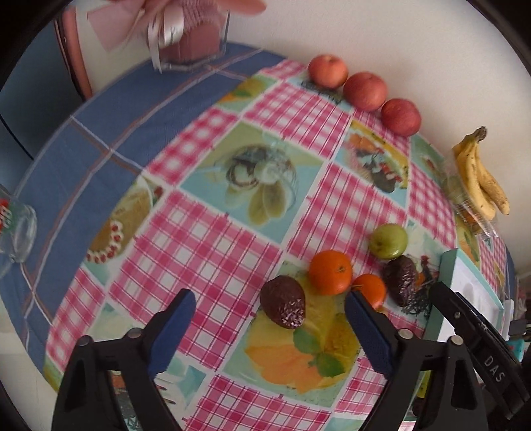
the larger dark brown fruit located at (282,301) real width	3.2cm
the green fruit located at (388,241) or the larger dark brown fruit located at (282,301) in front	The larger dark brown fruit
